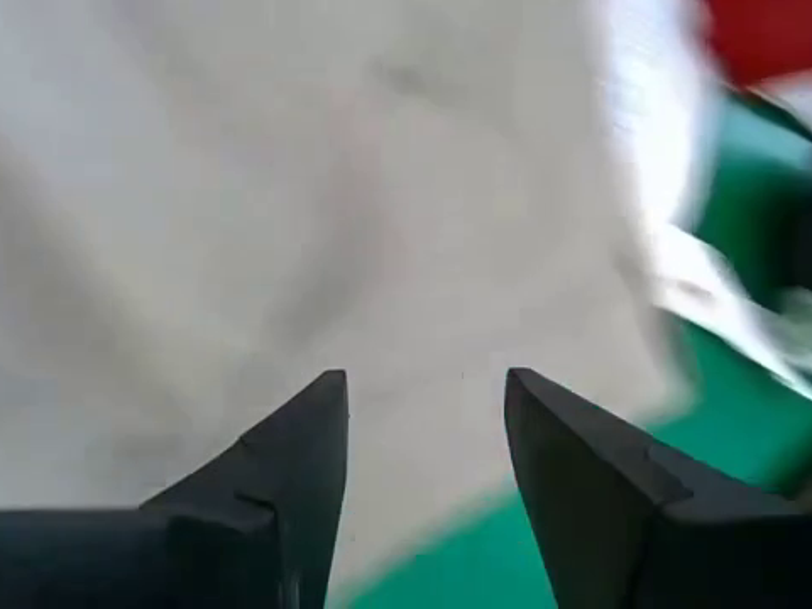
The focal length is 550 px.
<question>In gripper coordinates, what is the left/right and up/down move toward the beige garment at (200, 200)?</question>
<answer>Go 7.2 centimeters to the left and 2.4 centimeters up.</answer>
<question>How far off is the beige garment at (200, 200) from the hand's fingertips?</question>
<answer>Around 11.6 centimeters to the beige garment at (200, 200).</answer>
